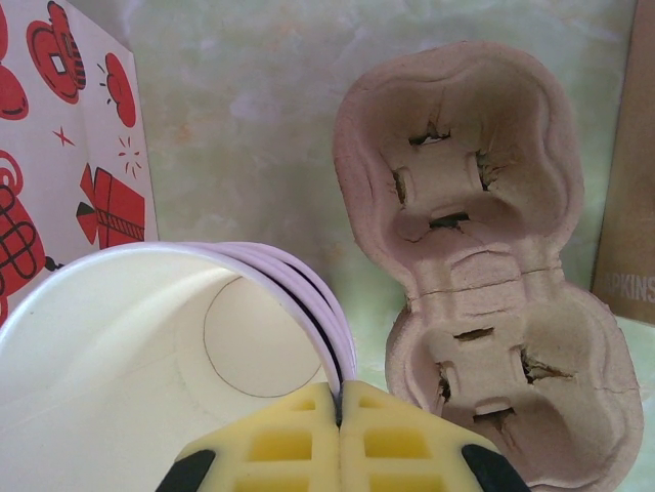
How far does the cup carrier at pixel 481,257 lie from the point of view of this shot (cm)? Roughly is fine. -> The camera is 18 cm from the cup carrier at pixel 481,257.
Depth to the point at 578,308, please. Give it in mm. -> Roughly 177 mm from the viewpoint.
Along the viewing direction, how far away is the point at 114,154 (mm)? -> It's 216 mm away.
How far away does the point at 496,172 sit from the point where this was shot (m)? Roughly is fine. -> Roughly 0.21 m from the viewpoint.
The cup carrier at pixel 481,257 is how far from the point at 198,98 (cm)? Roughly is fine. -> The distance is about 20 cm.
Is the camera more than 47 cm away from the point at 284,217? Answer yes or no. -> no
